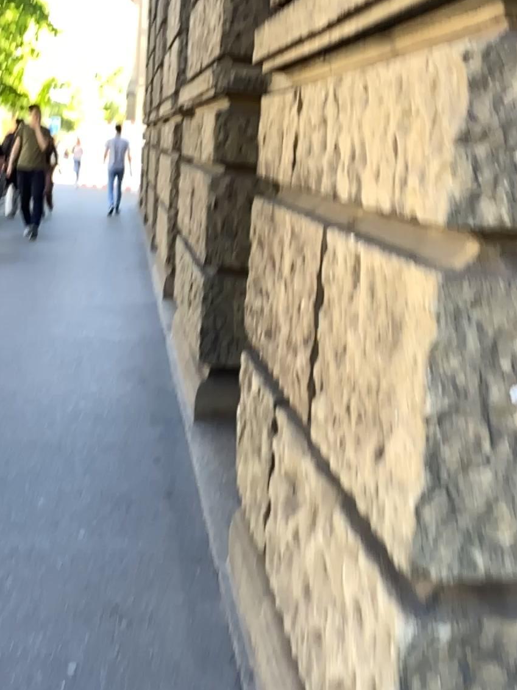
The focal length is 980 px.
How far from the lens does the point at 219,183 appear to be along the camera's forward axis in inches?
195

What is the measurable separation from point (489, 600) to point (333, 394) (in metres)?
0.55

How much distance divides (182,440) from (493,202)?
3.55 metres

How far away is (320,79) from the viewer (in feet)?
7.17

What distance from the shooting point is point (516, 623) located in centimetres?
148

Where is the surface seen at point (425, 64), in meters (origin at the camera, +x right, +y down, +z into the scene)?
(0.24, -0.40, 1.40)

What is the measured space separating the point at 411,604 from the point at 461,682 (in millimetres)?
135

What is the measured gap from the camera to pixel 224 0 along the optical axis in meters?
4.79

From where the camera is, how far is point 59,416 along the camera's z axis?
4915mm

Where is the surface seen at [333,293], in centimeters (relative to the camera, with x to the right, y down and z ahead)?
(15, -10, 194)

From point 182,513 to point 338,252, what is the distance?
211cm

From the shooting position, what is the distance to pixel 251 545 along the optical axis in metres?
2.86

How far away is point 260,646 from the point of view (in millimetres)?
2532

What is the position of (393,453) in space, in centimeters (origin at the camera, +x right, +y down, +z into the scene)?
(21, 17, 153)

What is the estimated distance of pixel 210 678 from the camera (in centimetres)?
264

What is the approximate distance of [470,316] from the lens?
1366 mm
